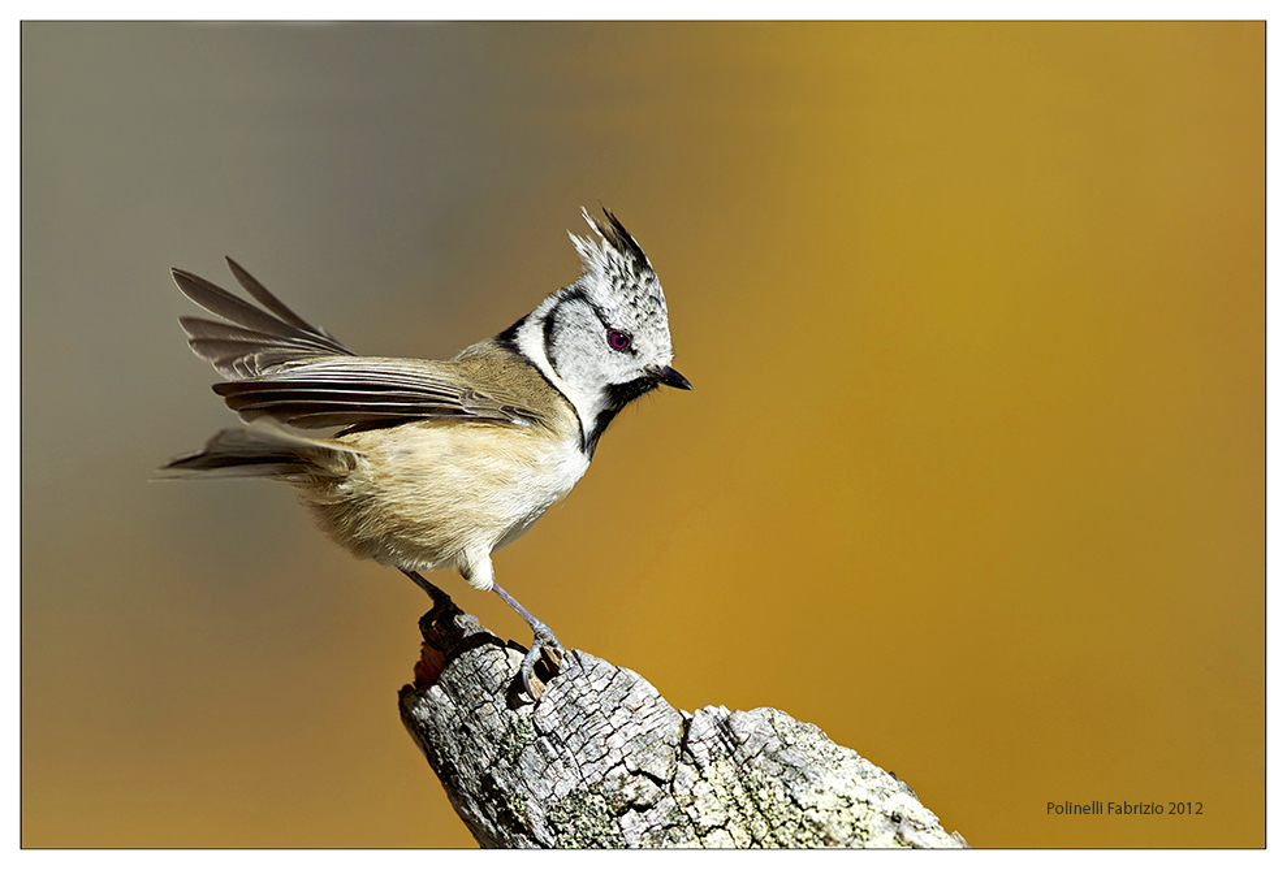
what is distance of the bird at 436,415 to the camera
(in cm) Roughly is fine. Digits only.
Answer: 23
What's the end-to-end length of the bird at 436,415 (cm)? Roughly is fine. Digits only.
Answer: 11
